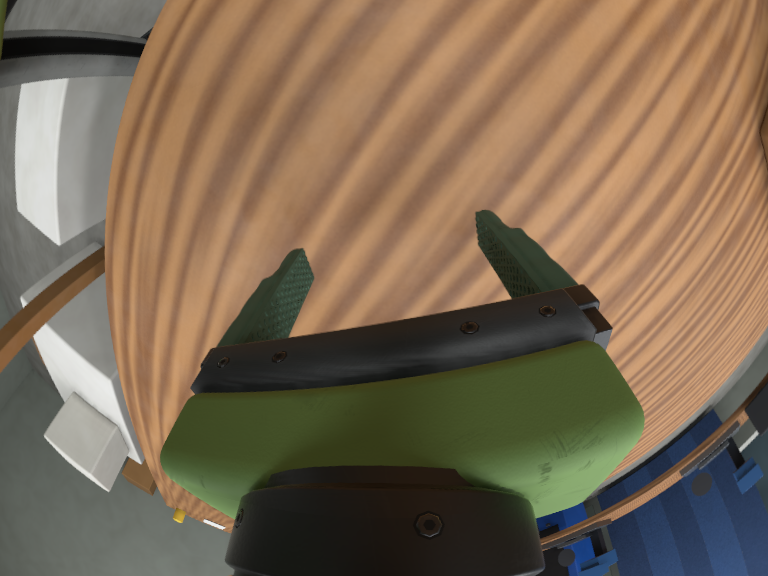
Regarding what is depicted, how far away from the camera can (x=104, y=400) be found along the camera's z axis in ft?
2.72

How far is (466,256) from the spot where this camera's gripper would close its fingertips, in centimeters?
9.9

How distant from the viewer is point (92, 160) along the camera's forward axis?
0.68 meters

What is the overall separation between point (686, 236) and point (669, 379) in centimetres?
34.5

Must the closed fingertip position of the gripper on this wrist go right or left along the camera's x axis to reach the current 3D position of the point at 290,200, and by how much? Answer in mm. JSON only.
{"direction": "left", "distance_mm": 83}

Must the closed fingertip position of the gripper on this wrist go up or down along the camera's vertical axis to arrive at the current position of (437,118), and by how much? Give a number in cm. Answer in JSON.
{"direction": "up", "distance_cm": 10.2}

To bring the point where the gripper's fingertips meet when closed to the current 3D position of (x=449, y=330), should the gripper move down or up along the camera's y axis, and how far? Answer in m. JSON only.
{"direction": "down", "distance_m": 0.037}

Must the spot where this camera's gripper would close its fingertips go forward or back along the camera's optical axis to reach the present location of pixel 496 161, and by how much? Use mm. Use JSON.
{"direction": "forward", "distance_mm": 26}

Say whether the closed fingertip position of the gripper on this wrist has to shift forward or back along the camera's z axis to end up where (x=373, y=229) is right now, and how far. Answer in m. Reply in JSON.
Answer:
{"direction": "forward", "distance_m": 0.061}

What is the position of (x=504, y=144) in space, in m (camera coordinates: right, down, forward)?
(0.096, -0.115, 0.202)

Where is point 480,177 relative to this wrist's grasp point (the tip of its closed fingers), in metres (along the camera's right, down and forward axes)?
(0.074, -0.063, 0.034)

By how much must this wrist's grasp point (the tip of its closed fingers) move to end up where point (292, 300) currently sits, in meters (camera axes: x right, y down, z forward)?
(-0.055, 0.034, -0.027)

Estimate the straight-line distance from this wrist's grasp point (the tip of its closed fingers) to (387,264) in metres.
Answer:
0.08

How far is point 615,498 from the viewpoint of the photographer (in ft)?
8.77

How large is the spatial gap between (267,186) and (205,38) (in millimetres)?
155

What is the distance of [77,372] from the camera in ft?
2.46

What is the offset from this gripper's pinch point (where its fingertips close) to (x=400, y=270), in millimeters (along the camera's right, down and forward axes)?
(11, 11, 80)

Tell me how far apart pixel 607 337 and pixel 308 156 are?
0.23m

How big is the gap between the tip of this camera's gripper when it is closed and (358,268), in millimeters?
85

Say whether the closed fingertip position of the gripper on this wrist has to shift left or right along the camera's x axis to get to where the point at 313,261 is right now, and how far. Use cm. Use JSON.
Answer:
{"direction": "left", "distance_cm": 6.8}
